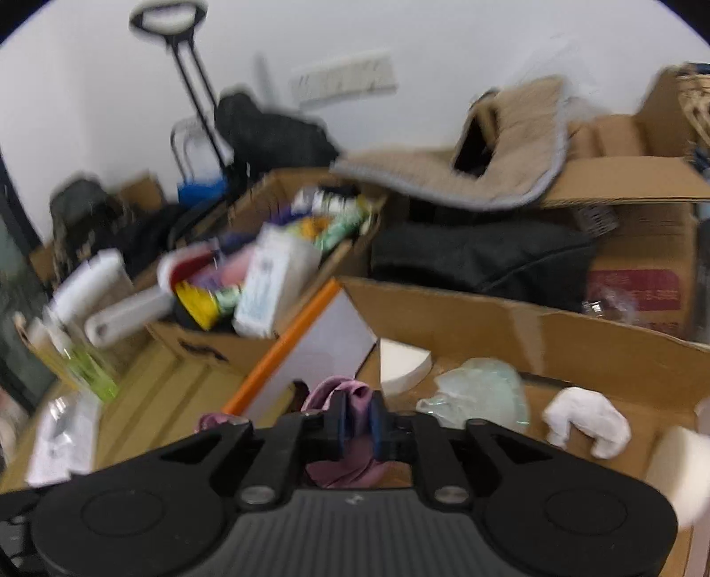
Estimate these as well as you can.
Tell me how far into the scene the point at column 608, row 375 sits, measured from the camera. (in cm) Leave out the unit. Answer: 17.7
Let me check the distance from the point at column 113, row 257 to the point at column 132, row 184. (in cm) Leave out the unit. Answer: 101.4
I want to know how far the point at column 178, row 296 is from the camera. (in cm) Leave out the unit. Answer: 30.5
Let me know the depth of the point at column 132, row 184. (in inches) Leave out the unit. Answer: 39.9
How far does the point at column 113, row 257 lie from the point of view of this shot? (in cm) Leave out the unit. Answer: 33.0
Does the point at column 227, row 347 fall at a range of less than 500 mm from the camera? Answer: Yep.
